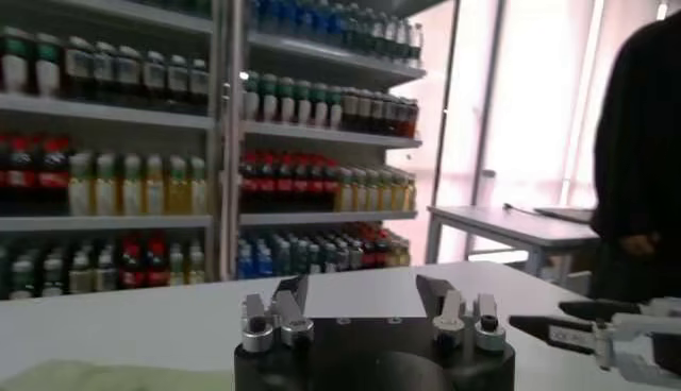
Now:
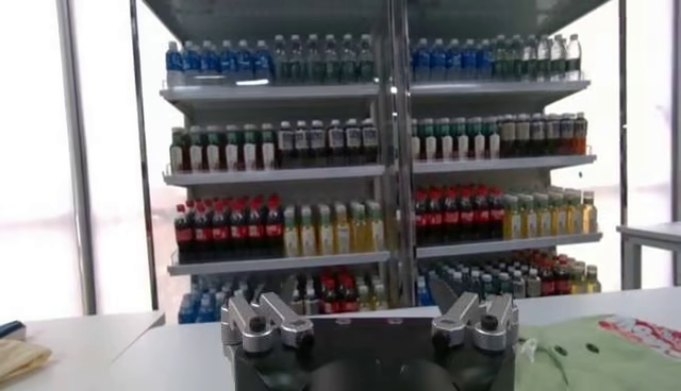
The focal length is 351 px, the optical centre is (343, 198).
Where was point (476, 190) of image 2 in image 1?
[313, 160]
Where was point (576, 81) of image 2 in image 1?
[414, 68]
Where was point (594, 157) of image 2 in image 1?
[420, 143]
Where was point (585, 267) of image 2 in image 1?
[401, 241]
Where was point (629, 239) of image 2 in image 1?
[435, 218]
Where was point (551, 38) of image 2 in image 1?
[400, 22]
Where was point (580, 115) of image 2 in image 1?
[414, 101]
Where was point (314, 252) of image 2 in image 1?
[113, 211]
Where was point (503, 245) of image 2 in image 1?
[332, 217]
